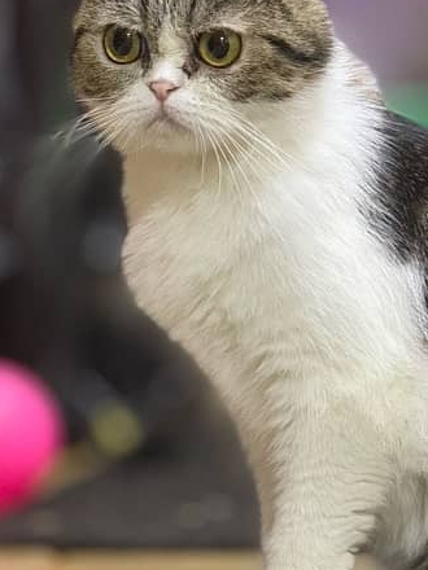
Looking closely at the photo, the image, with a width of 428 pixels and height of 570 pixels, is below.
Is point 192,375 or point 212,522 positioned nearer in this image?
point 212,522

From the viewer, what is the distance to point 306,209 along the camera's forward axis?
4.26 feet

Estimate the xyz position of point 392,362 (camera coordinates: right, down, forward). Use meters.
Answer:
(0.16, 0.07, 1.29)

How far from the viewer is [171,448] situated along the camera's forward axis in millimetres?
2939

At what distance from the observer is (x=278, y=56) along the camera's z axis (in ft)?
4.25

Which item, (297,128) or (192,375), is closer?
(297,128)

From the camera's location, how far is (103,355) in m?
3.12

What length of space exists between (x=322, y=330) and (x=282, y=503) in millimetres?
166

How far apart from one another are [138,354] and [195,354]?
1.76 meters

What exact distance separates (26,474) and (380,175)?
1273 millimetres

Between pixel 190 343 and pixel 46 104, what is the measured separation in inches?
61.6

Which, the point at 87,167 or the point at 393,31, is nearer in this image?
the point at 87,167

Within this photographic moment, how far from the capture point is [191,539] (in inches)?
83.5

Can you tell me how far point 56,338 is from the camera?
2.97 meters

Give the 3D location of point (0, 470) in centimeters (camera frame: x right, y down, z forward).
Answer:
(-35, 31, 241)

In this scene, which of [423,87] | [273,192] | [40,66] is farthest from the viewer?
[423,87]

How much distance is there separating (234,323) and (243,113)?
0.19 metres

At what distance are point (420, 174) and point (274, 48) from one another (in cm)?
19

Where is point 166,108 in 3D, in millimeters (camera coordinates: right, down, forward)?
(-41, -154, 1259)

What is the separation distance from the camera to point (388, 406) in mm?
1288

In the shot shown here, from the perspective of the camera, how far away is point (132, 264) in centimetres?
138

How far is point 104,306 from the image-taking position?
3135 mm

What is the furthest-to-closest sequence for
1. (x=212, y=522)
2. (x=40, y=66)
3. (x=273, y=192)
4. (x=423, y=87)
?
(x=423, y=87) → (x=40, y=66) → (x=212, y=522) → (x=273, y=192)
